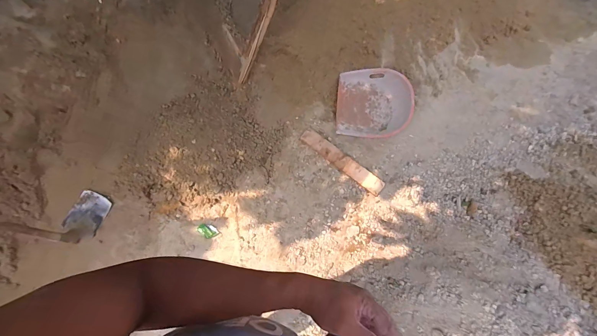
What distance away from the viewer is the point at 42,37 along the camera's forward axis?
1.618 metres

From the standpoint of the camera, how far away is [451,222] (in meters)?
1.350

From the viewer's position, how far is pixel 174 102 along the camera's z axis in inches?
64.91

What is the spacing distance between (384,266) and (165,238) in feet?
3.541

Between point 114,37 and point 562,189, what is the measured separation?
2.522m

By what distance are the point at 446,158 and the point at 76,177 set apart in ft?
6.442

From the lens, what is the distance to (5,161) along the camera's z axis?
1424 mm

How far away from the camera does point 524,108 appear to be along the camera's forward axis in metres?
1.605

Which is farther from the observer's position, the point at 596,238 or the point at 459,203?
the point at 459,203

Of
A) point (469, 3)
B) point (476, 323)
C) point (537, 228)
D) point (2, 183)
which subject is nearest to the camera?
point (476, 323)

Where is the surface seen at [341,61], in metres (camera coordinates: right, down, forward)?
(0.250, -0.621, 1.663)

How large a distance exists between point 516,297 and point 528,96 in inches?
46.50

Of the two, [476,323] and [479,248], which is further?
[479,248]

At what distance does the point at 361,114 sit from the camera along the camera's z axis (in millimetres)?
1640

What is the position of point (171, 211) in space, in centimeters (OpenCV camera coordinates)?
(-65.5, 22.4, 146.3)

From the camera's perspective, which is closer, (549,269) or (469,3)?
(549,269)

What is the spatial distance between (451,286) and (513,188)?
595mm

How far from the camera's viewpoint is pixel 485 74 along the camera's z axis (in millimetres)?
1703

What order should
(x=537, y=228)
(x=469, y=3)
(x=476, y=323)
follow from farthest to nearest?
(x=469, y=3), (x=537, y=228), (x=476, y=323)

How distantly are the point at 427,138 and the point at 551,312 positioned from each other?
2.994 ft

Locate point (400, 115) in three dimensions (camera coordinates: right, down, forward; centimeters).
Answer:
(59.1, -30.6, 165.4)

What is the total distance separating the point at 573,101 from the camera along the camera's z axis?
1605mm

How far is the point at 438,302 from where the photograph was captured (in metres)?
1.154
